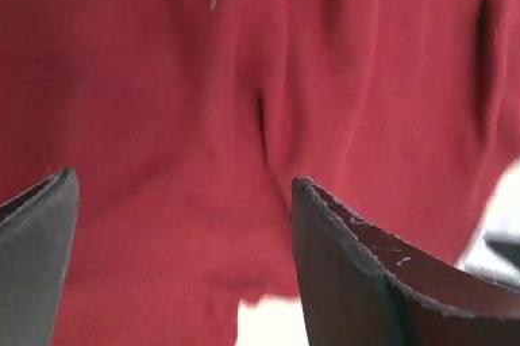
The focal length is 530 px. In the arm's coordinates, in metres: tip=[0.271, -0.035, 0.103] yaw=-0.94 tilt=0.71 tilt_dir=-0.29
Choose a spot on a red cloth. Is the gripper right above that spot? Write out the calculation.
Red cloth: at (222, 2)
Spot straight below the gripper: (69, 86)
Error right in the image ≈ 0.073 m
Error up in the image ≈ 0.024 m
Image right, in the arm's axes = (cos(yaw), sin(yaw)) = (cos(-0.94), sin(-0.94)) = (0.590, -0.808)
Image up, in the arm's axes = (-sin(yaw), cos(yaw)) = (0.808, 0.590)
Move = error right · image right + error up · image up = 0.073 · (0.590, -0.808) + 0.024 · (0.808, 0.590) = (0.062, -0.045) m
Goal = tip + move = (0.271, -0.035) + (0.062, -0.045) = (0.333, -0.080) m
Length of the move = √(0.062² + (-0.045)²) = 0.077 m
Lined up (within 0.02 m)? 0.077 ≥ 0.02, so no
